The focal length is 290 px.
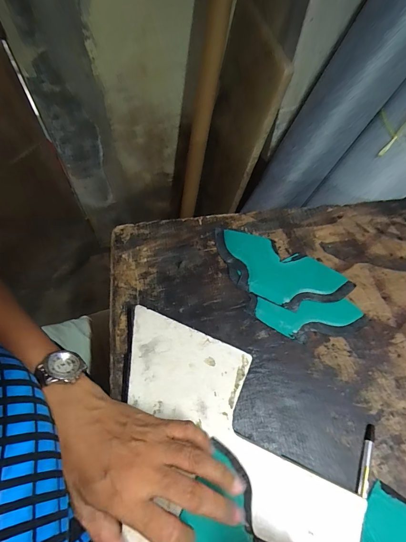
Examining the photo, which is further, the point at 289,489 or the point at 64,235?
the point at 64,235

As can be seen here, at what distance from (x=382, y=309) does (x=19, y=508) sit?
1.341ft

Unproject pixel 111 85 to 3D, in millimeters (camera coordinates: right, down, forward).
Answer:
(-235, -476, 759)

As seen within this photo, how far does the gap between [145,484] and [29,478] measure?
0.079 meters

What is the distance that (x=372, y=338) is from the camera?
1.185 ft

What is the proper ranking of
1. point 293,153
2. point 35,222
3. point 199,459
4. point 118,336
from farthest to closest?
point 35,222
point 293,153
point 118,336
point 199,459

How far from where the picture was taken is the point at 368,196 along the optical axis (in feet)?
1.570

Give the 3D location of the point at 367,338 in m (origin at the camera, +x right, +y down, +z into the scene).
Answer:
(0.202, 0.082, 0.361)

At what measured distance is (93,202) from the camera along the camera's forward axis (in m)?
1.078

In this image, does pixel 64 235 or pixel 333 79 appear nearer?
pixel 333 79

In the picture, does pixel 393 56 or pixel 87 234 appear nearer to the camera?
pixel 393 56

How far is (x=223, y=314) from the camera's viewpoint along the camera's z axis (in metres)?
0.368

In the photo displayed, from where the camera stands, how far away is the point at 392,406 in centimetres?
32.4

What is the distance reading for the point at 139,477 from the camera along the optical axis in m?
0.219

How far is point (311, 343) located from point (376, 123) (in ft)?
1.163

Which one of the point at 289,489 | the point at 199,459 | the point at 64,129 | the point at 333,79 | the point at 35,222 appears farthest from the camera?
the point at 35,222

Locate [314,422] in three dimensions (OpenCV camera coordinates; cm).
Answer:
(11.8, 16.1, 31.3)

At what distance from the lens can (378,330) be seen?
36.7cm

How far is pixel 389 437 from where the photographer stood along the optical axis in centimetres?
30.9

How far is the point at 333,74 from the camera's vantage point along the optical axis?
0.430 m

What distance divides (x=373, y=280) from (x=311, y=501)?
0.895 feet

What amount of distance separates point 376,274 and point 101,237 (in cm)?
107.4

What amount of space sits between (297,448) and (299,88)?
527 mm
